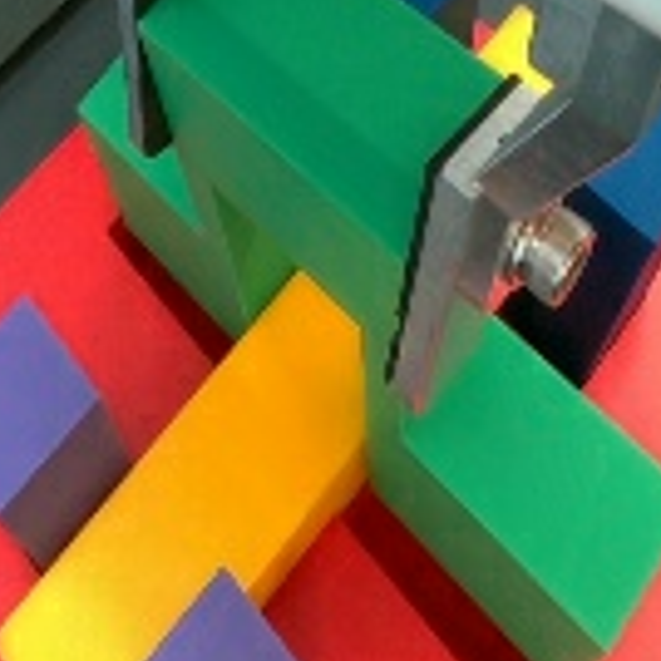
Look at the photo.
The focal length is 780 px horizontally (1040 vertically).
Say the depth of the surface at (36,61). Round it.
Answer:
approx. 35 cm
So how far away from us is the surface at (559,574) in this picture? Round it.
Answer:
approx. 17 cm
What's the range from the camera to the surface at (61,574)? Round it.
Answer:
approx. 18 cm
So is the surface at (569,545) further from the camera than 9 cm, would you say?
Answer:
yes
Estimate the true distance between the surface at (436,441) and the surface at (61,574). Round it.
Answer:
approx. 9 cm
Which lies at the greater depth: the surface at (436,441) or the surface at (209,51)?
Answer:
the surface at (436,441)
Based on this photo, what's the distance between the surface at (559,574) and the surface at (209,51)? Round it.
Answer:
approx. 11 cm
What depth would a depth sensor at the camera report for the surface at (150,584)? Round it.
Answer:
approx. 18 cm
